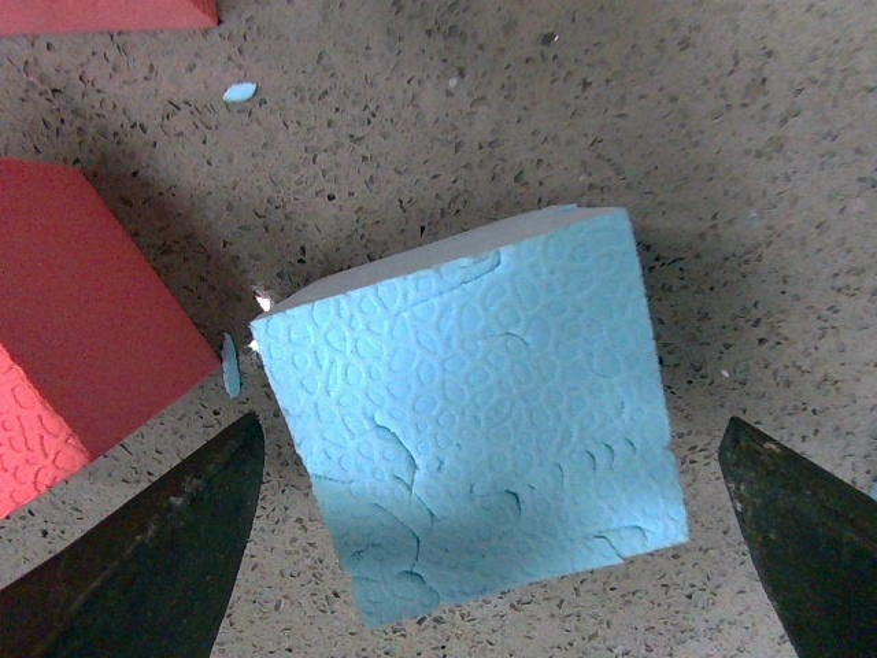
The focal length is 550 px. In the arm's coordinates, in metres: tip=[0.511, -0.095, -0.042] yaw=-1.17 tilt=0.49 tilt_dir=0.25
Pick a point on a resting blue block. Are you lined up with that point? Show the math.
Resting blue block: pixel (467, 380)
Where the gripper would land: (493, 436)
Gap right in the picture: about -0.008 m
Gap up in the picture: about 0.012 m
Picture right, in the arm's axes = (cos(yaw), sin(yaw)) = (cos(-1.17), sin(-1.17)) = (0.390, -0.921)
Picture up, in the arm's axes = (-sin(yaw), cos(yaw)) = (0.921, 0.390)
Move = gap right * picture right + gap up * picture up = -0.008 * (0.390, -0.921) + 0.012 * (0.921, 0.390) = (0.008, 0.012) m
Target = tip + move = (0.511, -0.095) + (0.008, 0.012) = (0.519, -0.083) m
Distance to move = sqrt(0.008^2 + 0.012^2) = 0.014 m
Lined up (within 0.02 m)? 0.014 < 0.02, so yes
